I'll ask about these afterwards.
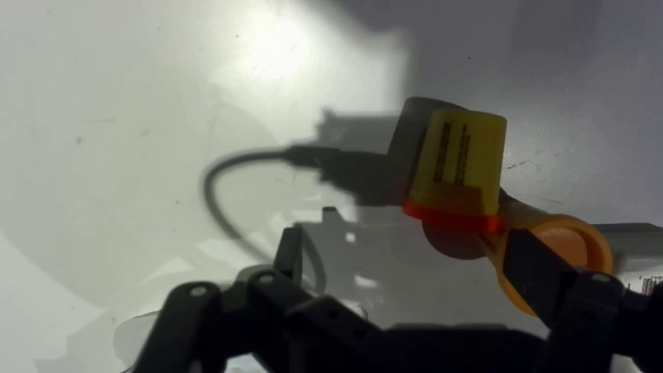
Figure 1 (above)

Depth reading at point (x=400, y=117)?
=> 22.0cm
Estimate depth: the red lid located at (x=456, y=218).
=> 18.5cm
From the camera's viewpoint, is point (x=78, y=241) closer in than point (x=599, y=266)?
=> no
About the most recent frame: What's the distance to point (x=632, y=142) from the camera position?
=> 22.1cm
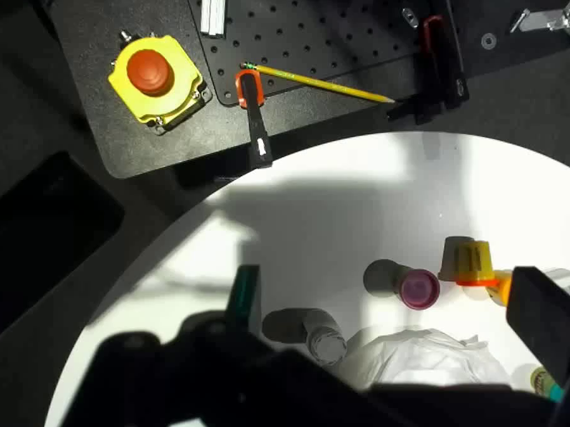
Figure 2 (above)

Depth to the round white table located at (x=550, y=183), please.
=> 62.1cm
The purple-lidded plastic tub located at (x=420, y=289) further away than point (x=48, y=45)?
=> no
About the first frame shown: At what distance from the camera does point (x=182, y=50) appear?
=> 21.3cm
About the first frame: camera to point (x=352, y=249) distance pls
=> 24.1cm
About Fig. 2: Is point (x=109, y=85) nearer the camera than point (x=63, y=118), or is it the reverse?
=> point (x=109, y=85)
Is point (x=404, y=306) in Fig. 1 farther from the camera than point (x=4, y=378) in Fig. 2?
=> no
